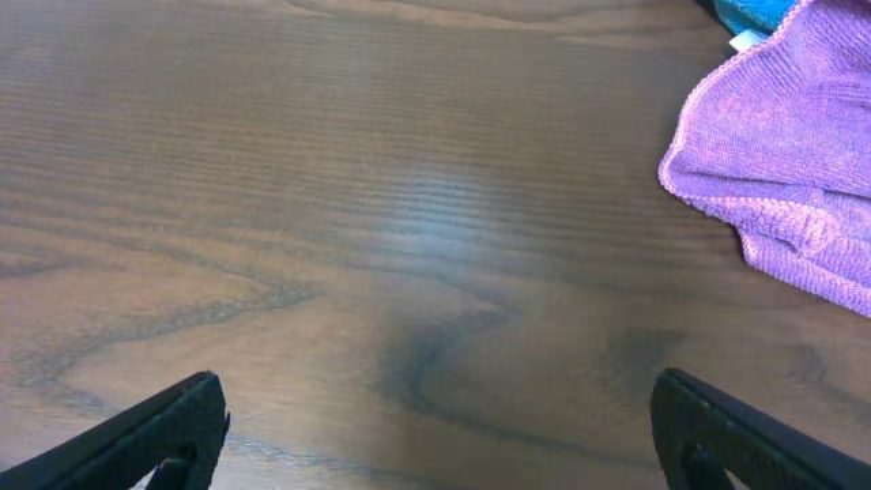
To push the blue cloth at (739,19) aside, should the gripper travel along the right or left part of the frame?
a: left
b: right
b
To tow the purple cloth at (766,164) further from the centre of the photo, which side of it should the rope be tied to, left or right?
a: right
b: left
a
